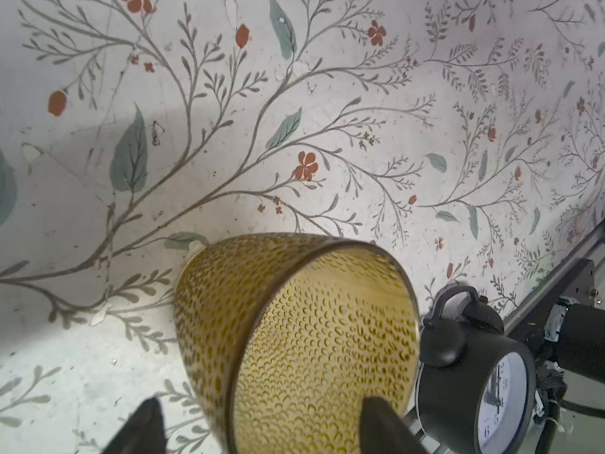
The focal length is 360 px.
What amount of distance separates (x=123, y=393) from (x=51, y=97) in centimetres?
11.3

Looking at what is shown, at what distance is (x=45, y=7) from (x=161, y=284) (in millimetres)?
105

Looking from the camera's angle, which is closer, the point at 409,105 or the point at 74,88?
the point at 74,88

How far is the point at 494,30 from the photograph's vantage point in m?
0.29

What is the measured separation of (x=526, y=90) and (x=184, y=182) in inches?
12.45

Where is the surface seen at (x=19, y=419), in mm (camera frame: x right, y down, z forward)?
(-104, 66, 123)

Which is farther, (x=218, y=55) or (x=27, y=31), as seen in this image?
(x=218, y=55)

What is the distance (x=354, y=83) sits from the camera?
0.670ft

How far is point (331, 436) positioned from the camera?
5.06 inches

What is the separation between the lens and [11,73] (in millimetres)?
109

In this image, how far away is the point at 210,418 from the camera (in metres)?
0.09

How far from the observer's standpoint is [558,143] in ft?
1.24

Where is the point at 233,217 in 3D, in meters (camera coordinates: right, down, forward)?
(-0.034, -0.004, 0.167)

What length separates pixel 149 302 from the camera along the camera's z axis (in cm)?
14.7

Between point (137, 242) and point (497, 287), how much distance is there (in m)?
0.31

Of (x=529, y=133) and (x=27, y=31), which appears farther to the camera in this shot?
(x=529, y=133)

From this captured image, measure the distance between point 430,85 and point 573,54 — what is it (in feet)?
0.78

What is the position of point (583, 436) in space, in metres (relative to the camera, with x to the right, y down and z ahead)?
(0.362, 0.254, 0.513)

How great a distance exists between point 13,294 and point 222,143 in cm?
9.7

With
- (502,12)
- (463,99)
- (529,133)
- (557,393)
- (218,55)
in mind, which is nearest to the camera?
(218,55)

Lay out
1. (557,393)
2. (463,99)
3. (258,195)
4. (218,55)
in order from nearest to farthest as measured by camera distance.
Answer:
1. (218,55)
2. (258,195)
3. (463,99)
4. (557,393)

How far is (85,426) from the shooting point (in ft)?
0.45

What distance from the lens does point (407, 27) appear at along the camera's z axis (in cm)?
22.6
